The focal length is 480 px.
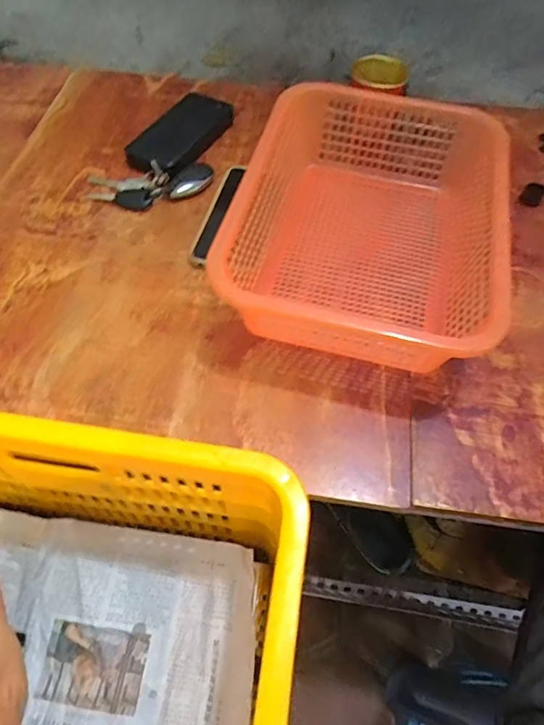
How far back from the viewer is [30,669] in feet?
1.472

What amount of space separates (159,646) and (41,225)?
46.2 centimetres

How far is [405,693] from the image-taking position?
0.785 m

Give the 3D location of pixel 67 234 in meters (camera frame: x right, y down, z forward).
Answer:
(-0.230, -0.144, 0.542)

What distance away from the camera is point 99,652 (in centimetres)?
44.8

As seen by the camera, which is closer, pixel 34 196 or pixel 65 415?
pixel 65 415

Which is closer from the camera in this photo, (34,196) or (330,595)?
(34,196)

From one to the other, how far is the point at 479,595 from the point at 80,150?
994mm

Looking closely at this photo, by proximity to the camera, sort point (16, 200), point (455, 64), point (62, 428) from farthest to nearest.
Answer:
point (455, 64) > point (16, 200) > point (62, 428)

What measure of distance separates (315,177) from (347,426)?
312mm

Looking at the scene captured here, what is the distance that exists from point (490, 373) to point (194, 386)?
0.282 meters

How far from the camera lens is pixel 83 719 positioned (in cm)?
42.7

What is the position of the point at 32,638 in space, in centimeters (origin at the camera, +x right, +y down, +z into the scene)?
(-23.0, 26.5, 46.2)

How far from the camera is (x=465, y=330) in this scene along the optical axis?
1.397 feet

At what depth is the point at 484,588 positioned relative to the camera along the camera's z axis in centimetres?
89.5

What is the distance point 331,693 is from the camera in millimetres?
877

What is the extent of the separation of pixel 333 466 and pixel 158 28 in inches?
24.99

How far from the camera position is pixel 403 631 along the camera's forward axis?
2.958 ft

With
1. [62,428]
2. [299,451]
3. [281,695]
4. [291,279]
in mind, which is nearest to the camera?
[281,695]

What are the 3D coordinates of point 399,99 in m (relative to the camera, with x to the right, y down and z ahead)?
(0.141, -0.290, 0.532)

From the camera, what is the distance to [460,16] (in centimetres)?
52.3

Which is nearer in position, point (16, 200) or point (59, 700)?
point (59, 700)

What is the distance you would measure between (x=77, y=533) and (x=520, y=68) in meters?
0.775
